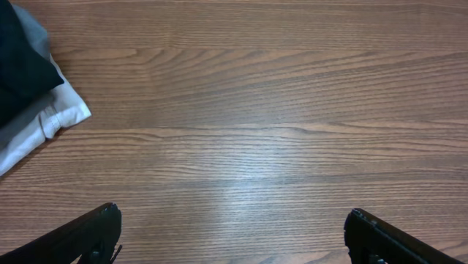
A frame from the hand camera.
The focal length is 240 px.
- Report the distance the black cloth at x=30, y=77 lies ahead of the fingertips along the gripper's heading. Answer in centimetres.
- 14.6 cm
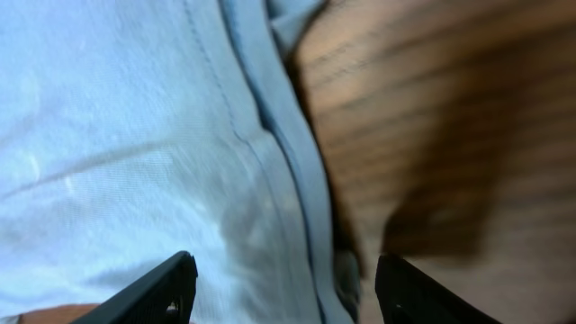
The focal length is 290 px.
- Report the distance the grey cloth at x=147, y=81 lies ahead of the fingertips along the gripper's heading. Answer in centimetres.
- 3.7 cm
